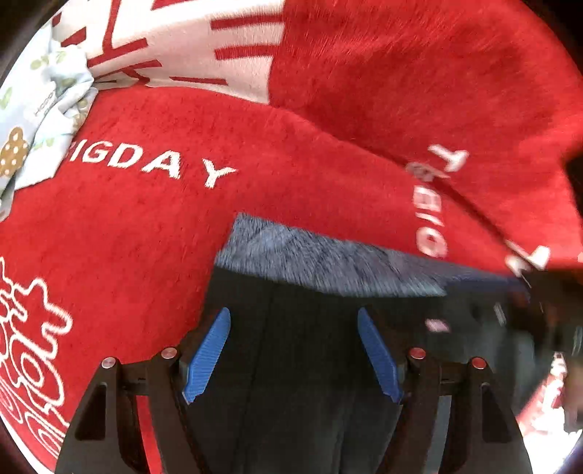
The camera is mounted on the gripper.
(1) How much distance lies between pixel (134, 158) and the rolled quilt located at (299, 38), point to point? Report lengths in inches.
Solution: can't see any rolled quilt
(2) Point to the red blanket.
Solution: (146, 219)
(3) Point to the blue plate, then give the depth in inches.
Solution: not found
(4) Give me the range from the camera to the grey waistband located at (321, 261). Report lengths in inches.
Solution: 5.5
